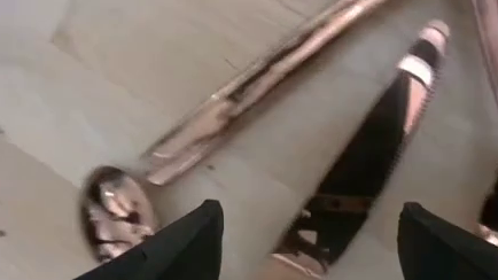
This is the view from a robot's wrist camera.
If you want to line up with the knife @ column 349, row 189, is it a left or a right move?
right
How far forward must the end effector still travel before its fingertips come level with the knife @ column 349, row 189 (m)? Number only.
0.011
